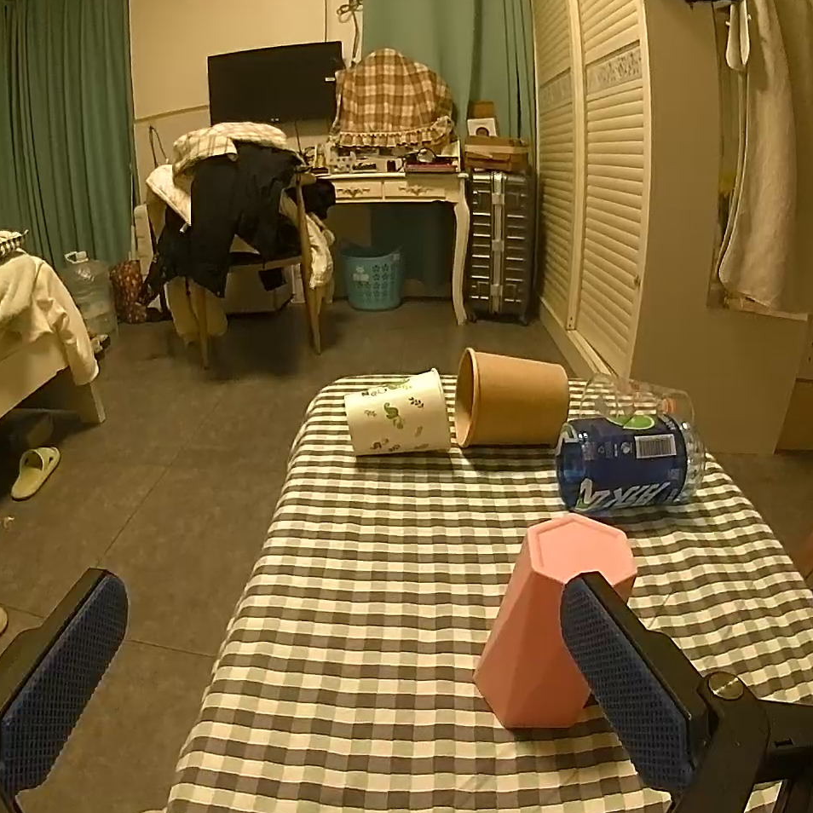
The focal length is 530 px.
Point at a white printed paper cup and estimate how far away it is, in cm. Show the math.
Position in the image: (397, 410)
Opposite edges: (348, 427), (448, 409)
Span in the image = √((448 - 348)² + (427 - 409)²) = 102 px
Real span ≈ 8.4 cm
Distance from the camera = focal length · real span / span in the image = 530 · 8.4 / 102 = 43.6 cm
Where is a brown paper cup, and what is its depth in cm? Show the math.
Position in the image: (513, 396)
Opposite edges: (509, 446), (514, 357)
Span in the image = √((514 - 509)² + (446 - 357)²) = 89 px
Real span ≈ 7.7 cm
Distance from the camera = focal length · real span / span in the image = 530 · 7.7 / 89 = 45.9 cm
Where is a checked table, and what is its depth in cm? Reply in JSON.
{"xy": [407, 608], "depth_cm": 30.1}
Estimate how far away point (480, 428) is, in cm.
43.0
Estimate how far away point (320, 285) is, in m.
1.945
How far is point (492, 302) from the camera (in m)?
2.345
